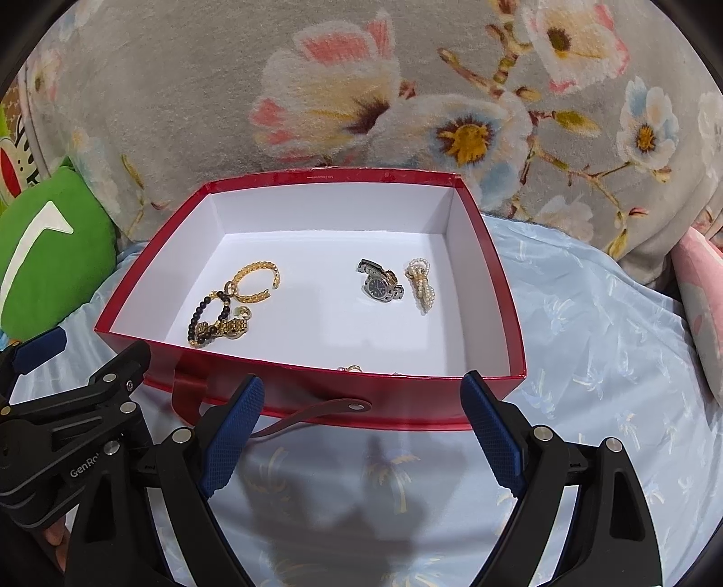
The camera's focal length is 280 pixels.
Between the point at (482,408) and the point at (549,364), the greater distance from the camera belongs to the point at (549,364).
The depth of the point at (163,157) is 11.0 inches.
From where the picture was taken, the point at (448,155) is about 11.8 inches away.
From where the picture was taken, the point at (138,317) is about 8.4 inches away.
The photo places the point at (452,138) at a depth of 11.0 inches.
